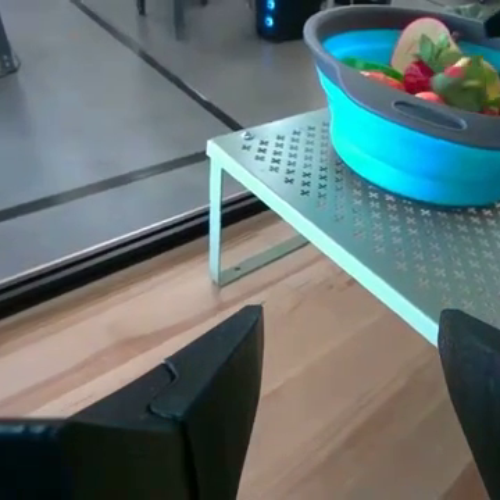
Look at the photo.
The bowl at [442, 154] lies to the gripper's right.
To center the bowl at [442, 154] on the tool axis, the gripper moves 6.1 cm to the right and 2.3 cm up.
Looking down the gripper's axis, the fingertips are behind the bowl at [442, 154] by 14.9 cm.
